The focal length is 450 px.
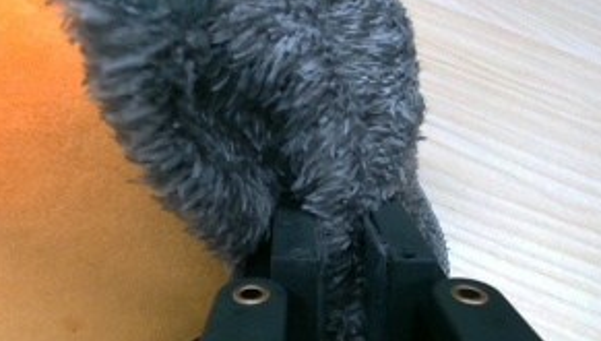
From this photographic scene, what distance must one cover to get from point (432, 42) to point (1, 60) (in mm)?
253

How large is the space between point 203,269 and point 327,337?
0.028 metres

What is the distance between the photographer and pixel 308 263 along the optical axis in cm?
7.3

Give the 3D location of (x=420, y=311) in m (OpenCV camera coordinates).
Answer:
(0.020, 0.023, 0.072)

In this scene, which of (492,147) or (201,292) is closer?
(201,292)

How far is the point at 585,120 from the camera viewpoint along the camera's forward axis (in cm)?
26.5

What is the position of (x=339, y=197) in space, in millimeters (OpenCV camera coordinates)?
(8, 5, 89)

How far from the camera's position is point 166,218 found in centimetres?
8.7

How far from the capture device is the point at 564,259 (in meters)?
0.210

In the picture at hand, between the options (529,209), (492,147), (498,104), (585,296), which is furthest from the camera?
(498,104)

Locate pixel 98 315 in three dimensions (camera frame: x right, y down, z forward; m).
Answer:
(-0.041, 0.030, 0.089)

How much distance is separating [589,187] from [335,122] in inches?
8.17

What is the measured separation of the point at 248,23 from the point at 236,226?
3.7 cm

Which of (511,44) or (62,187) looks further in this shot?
(511,44)

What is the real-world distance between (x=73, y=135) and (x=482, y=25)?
287 mm

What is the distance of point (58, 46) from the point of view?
84 millimetres

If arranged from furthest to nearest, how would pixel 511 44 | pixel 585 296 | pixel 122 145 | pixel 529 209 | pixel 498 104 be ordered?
pixel 511 44 > pixel 498 104 > pixel 529 209 > pixel 585 296 > pixel 122 145

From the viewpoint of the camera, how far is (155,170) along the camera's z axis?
0.075m

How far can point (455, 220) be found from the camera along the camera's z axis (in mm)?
213

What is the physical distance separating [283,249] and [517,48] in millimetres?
277

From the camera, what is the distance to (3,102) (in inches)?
3.24

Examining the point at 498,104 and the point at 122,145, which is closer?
the point at 122,145

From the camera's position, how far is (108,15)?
6.9cm
